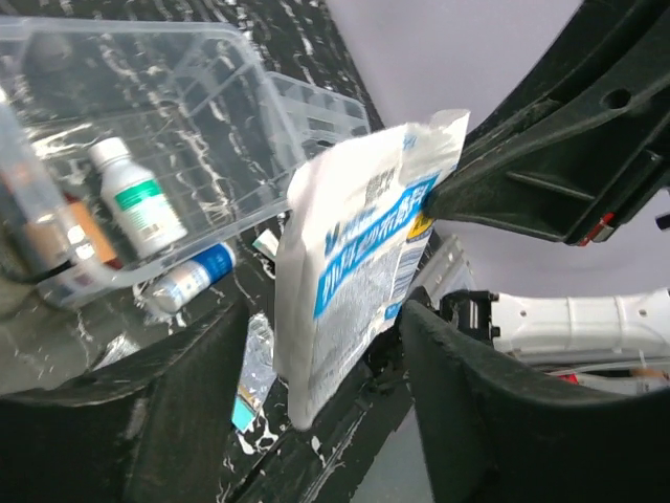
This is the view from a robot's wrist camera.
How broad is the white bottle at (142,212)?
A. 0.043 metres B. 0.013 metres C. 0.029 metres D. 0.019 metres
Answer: A. 0.043 metres
